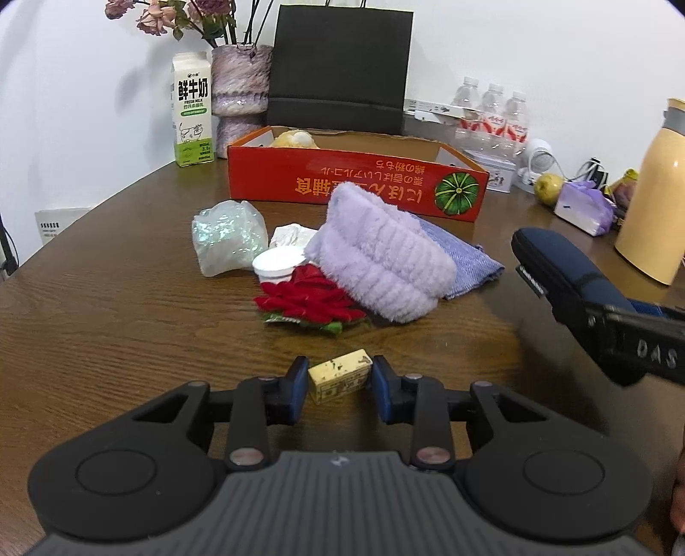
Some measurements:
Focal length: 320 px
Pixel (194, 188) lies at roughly 427 mm from the camera.
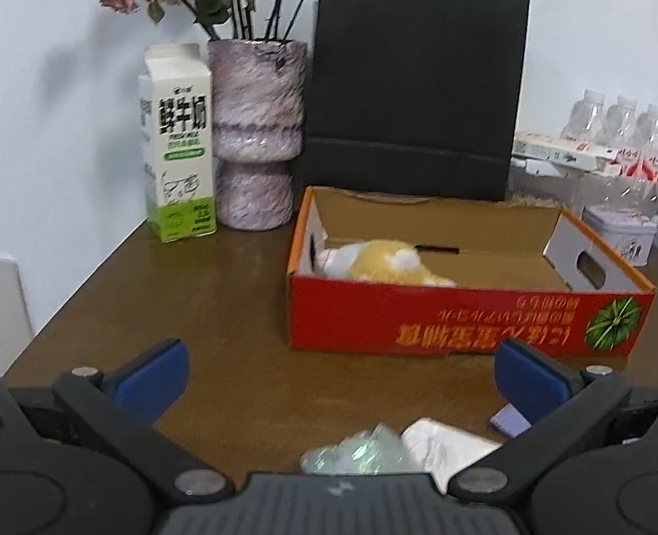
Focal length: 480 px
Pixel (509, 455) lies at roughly 68 mm from the camera.
